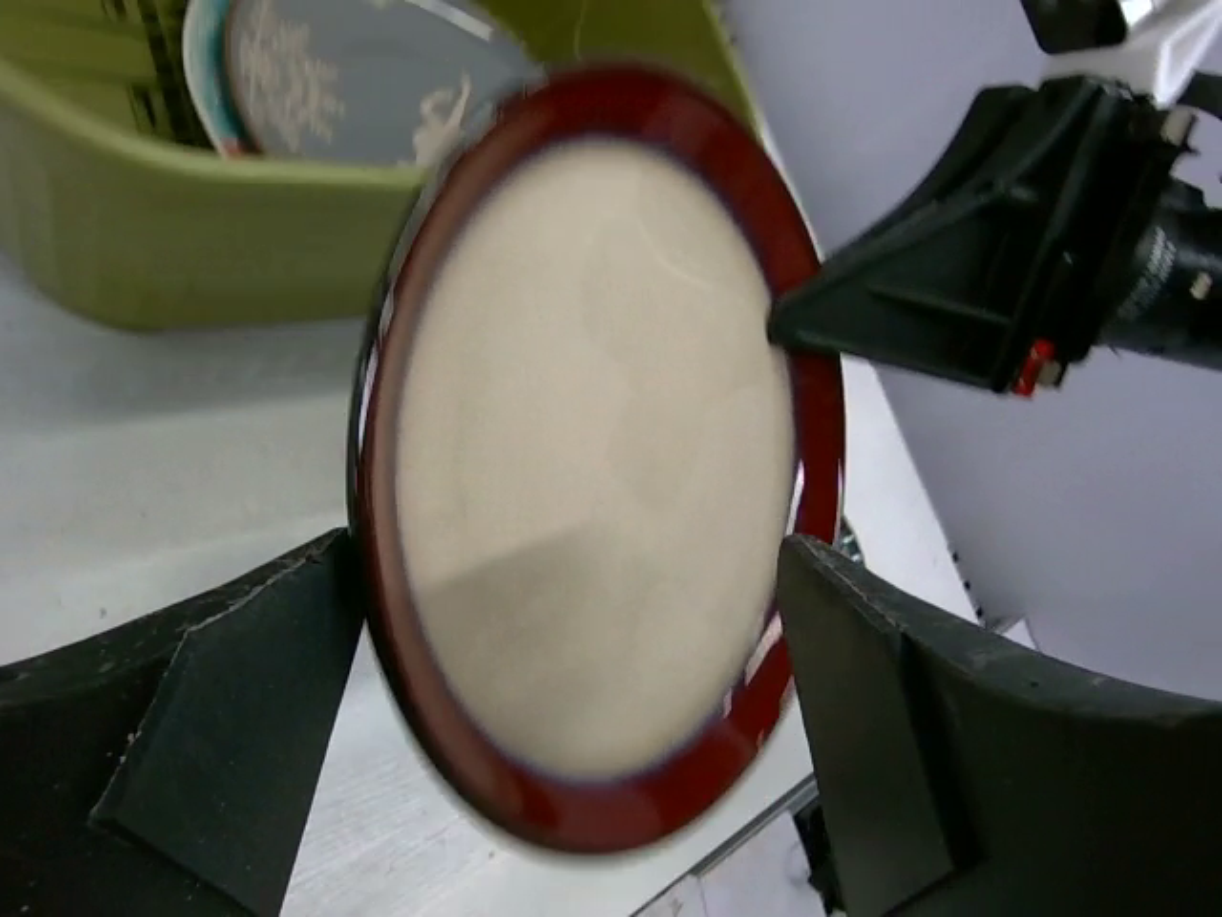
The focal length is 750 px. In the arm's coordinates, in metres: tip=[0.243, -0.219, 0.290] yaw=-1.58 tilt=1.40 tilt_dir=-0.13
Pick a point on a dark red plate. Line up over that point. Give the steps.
Dark red plate: at (631, 104)
Going straight down, the gripper lands at: (520, 575)
Gap right in the image ≈ 0.002 m
Gap up in the image ≈ 0.114 m
Image right, in the arm's axes = (cos(yaw), sin(yaw)) = (cos(-1.58), sin(-1.58)) = (-0.009, -1.000)
Image up, in the arm's axes = (-sin(yaw), cos(yaw)) = (1.000, -0.009)
Move = gap right × image right + gap up × image up = 0.002 × (-0.009, -1.000) + 0.114 × (1.000, -0.009) = (0.114, -0.003) m
Goal = tip + move = (0.243, -0.219) + (0.114, -0.003) = (0.357, -0.222) m
Distance to move = √(0.114² + (-0.003)²) = 0.114 m
Lined up before the move (within 0.02 m)? 0.114 ≥ 0.02, so no
